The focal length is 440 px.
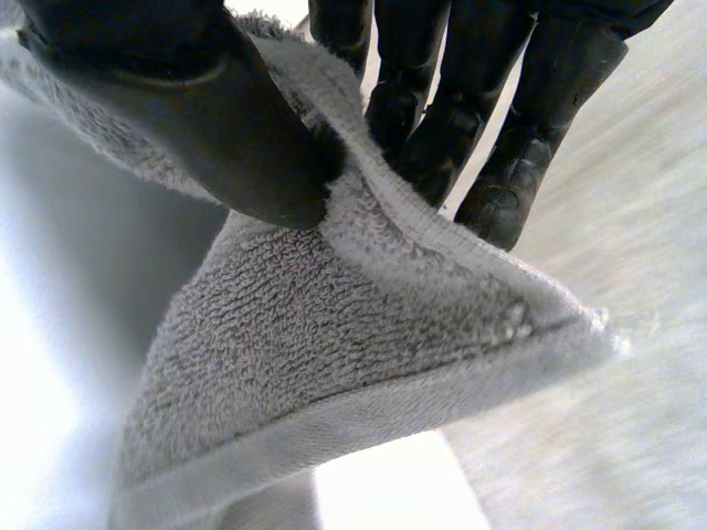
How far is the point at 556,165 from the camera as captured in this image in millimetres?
565

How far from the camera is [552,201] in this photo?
1.833ft

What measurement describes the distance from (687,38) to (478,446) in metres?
0.55

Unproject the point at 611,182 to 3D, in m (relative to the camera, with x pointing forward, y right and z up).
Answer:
(0.526, 0.319, 0.096)

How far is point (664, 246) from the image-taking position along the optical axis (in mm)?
486

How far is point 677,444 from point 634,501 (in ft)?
0.25

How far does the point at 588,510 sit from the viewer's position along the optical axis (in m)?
0.48

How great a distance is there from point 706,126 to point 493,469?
0.47 m

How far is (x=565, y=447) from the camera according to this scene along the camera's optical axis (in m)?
0.50

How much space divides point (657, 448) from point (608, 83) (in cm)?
43.5

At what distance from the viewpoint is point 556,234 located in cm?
54.9

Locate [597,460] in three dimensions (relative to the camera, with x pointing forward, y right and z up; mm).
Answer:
(482, 277, -223)

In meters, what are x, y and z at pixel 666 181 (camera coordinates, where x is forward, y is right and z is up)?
(0.496, 0.365, 0.092)

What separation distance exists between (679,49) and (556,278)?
0.31 metres

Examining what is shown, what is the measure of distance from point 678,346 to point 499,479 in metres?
0.25

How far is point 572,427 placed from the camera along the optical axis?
0.50m

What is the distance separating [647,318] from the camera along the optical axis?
481mm

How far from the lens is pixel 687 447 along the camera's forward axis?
1.455 ft
